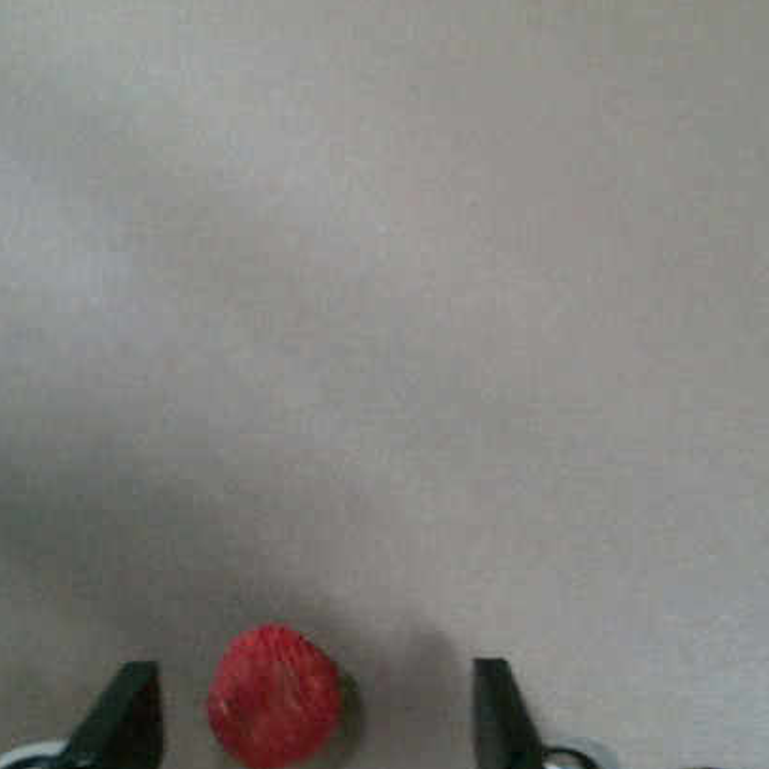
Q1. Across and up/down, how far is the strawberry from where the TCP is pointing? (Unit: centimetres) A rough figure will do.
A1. Move 1 cm to the left and 0 cm down to align with the strawberry.

